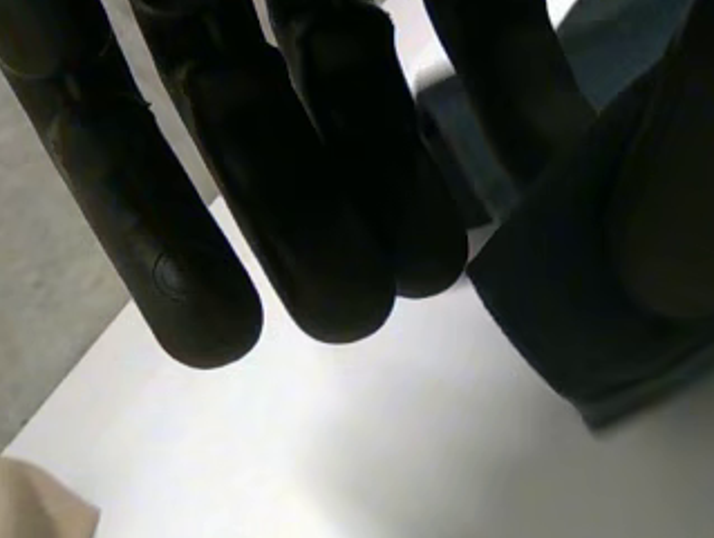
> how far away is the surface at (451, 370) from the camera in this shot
Maybe 238 millimeters.
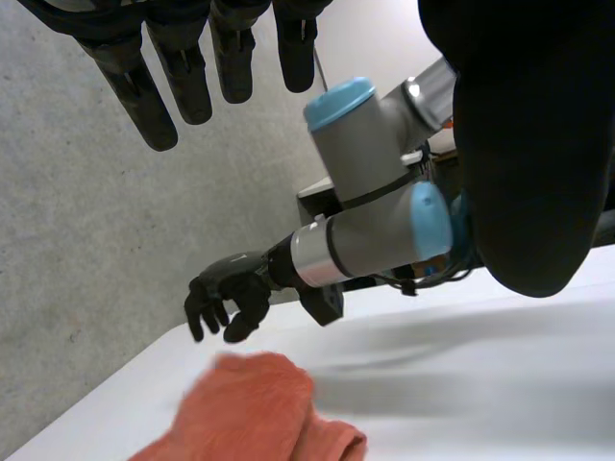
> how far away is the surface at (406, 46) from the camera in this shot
Maybe 2360 millimeters.
